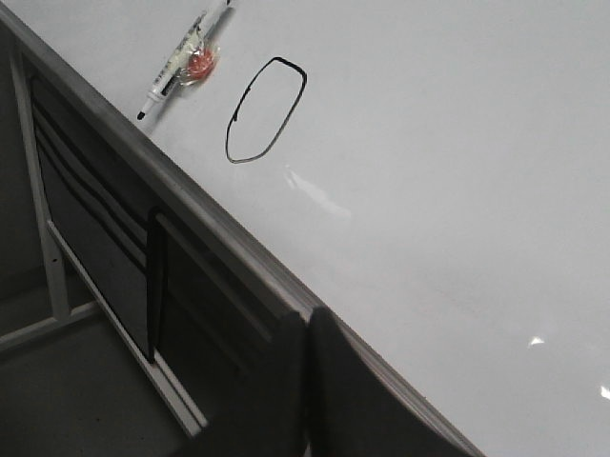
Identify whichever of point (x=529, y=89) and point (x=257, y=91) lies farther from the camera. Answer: point (x=257, y=91)
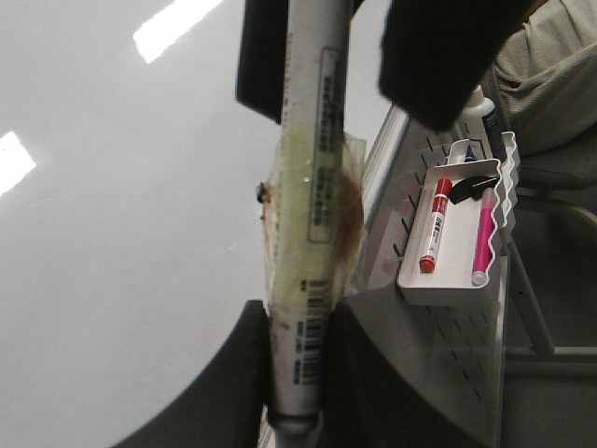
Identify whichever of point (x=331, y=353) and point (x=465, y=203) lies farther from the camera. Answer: point (x=465, y=203)
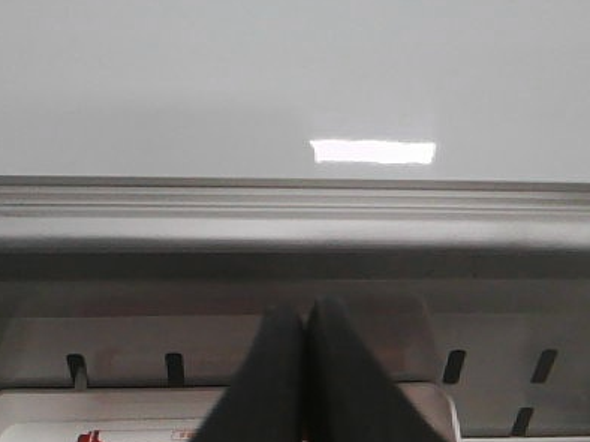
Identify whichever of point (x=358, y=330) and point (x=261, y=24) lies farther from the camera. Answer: point (x=358, y=330)
